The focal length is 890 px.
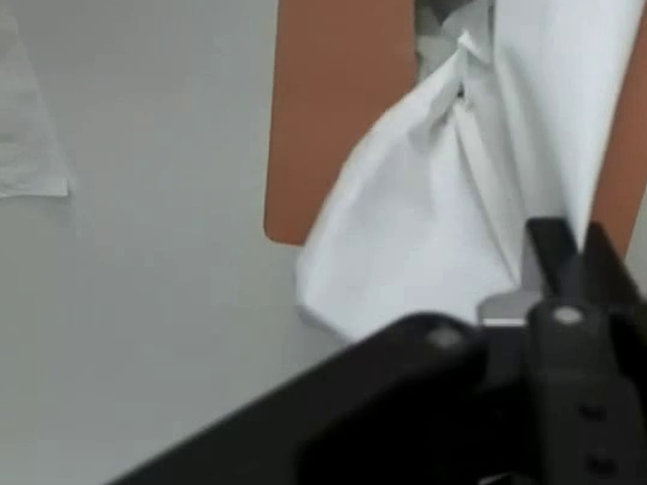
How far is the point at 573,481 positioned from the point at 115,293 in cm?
40.8

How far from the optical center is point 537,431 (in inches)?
3.76

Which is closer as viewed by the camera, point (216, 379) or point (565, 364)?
point (565, 364)

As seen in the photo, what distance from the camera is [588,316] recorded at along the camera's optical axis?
0.410 ft

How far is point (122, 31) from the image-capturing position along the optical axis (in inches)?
15.46

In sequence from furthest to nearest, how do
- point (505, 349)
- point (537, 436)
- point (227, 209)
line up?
point (227, 209) → point (505, 349) → point (537, 436)

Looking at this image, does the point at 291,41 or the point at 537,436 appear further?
the point at 291,41

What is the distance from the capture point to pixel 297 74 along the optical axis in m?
0.254

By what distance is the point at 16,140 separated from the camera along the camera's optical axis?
430 mm

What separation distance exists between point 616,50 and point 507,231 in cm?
4.4

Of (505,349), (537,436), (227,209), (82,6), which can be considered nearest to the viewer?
(537,436)

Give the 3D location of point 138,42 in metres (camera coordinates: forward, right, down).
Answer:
(0.394, -0.081, -0.088)

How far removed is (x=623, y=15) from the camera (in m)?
0.162

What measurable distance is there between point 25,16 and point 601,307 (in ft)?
1.091

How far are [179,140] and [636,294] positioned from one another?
0.311 metres

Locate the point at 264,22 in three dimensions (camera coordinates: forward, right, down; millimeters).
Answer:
(380, -25, -95)

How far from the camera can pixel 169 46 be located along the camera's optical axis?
15.47 inches

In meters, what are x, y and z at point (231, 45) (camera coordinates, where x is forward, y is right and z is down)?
(0.388, -0.040, -0.087)

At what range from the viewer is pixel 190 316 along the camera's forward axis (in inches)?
18.69

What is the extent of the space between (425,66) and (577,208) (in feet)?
0.328

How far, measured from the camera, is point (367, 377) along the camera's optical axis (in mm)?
112

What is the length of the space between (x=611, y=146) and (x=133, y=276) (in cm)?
28.4

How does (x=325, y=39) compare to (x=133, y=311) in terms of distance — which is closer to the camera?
(x=325, y=39)
